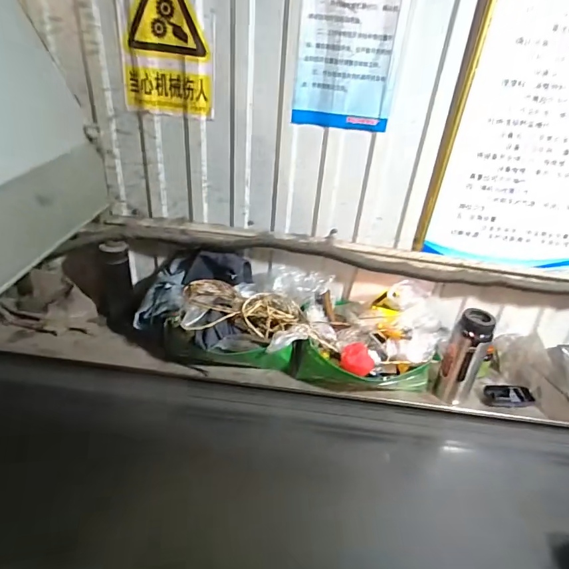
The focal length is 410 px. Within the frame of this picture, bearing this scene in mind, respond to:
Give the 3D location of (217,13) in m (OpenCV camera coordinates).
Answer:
(-0.124, -0.497, 0.745)

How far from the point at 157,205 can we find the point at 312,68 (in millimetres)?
464

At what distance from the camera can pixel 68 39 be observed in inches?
30.97

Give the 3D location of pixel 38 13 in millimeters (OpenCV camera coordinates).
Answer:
(-461, -507, 761)

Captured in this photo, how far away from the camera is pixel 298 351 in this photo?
0.972m

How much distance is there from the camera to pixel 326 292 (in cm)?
104.5

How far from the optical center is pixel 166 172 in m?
0.926

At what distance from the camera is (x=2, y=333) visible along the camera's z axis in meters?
1.053

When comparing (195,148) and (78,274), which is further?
(78,274)

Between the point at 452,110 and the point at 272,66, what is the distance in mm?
366

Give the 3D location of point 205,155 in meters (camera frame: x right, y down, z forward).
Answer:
(-0.176, -0.285, 0.900)

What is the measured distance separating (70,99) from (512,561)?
42.55 inches

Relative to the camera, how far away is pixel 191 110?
0.847m

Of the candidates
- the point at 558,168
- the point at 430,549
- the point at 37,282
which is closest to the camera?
the point at 430,549

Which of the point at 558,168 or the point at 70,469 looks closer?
the point at 70,469

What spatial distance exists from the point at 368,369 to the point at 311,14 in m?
0.713

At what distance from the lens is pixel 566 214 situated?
0.900 meters

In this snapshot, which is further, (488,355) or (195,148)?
(488,355)

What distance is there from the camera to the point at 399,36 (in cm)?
74.7

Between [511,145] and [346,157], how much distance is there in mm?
333

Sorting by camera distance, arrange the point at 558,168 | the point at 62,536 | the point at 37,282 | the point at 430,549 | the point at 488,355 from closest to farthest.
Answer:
the point at 62,536
the point at 430,549
the point at 558,168
the point at 488,355
the point at 37,282

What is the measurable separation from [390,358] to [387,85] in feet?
1.947

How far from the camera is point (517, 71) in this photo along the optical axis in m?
0.750
